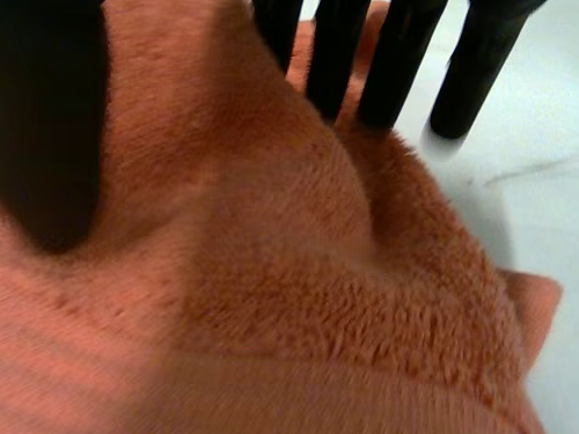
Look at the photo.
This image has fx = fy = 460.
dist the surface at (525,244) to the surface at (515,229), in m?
Around 0.008 metres.
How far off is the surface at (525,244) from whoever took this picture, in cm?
Around 15.7 centimetres.
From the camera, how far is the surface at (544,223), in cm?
Around 16.6 centimetres.
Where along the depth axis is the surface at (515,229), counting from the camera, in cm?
Around 16.4 centimetres.
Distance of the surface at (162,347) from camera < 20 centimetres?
Yes.
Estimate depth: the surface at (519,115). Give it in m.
Around 0.234 metres.
